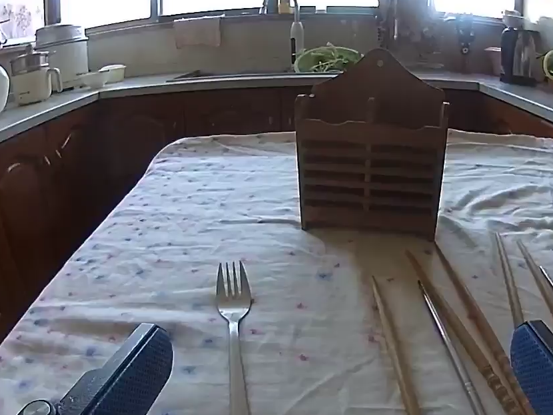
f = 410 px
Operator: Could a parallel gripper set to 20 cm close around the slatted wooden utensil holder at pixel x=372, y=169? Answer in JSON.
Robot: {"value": true}
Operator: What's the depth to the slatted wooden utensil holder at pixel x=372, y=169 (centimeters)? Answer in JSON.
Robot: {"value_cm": 40.0}
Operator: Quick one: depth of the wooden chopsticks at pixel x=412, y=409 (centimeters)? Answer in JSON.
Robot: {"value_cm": 21.7}
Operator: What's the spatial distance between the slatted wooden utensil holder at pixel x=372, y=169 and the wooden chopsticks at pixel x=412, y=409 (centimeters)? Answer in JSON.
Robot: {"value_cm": 24.0}
